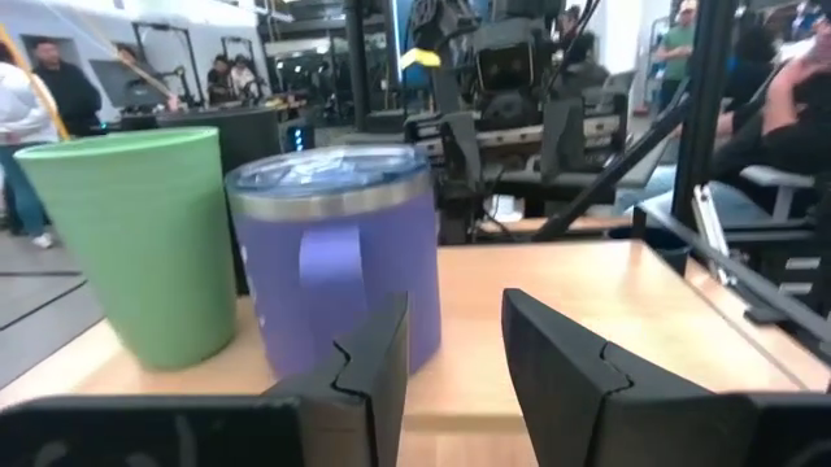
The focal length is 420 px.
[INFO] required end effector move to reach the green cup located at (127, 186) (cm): 14.1 left, 1.3 up and 8.6 forward
